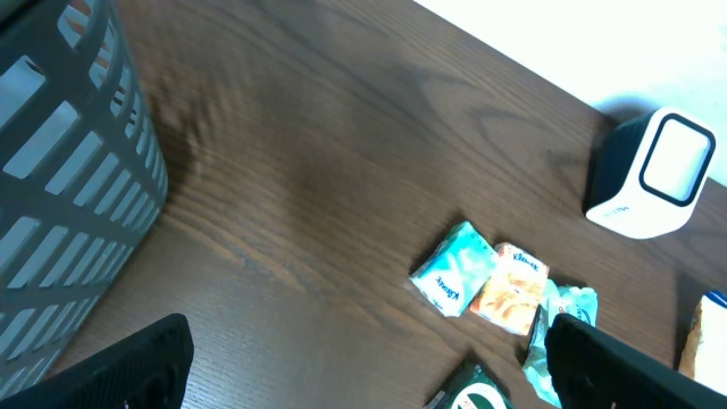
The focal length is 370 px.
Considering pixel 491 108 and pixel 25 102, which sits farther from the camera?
pixel 491 108

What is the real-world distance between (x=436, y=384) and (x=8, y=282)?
311mm

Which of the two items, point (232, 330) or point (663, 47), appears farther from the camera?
point (663, 47)

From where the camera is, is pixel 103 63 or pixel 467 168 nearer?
pixel 103 63

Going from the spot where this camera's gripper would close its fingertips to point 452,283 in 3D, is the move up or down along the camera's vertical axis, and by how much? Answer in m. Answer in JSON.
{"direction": "down", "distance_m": 0.036}

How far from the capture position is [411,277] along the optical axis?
1.124ft

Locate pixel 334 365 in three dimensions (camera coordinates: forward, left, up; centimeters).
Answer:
(31.7, 2.7, -13.8)

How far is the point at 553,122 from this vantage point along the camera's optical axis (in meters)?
0.45

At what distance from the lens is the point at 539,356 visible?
0.35 metres

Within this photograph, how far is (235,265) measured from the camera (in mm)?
315

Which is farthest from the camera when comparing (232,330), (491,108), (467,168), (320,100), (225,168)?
(491,108)

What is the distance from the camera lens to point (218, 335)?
29.9 cm

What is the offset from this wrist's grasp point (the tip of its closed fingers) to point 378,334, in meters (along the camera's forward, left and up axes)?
(0.237, -0.012, -0.083)

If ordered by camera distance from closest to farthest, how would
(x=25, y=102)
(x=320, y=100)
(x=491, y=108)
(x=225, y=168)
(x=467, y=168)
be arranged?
(x=25, y=102), (x=225, y=168), (x=320, y=100), (x=467, y=168), (x=491, y=108)

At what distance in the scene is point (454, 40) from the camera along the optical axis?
434mm

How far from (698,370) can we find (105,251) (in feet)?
1.88

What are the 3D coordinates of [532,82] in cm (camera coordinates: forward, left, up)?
(45.0, -20.4, 15.1)

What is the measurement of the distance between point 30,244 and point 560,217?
0.45 m

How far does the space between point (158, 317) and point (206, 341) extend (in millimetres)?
42

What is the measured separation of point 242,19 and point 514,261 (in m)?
0.36

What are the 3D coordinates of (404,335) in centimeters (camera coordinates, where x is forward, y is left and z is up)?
(33.8, -3.6, -12.0)

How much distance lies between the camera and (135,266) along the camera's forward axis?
0.968ft

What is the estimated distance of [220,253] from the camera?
0.31m

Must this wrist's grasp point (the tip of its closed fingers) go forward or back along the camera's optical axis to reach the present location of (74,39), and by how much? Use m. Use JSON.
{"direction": "forward", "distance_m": 0.025}

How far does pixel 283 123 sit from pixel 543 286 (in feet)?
0.97

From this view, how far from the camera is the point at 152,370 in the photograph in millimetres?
82

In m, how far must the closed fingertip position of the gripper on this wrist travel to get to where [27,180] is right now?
0.13
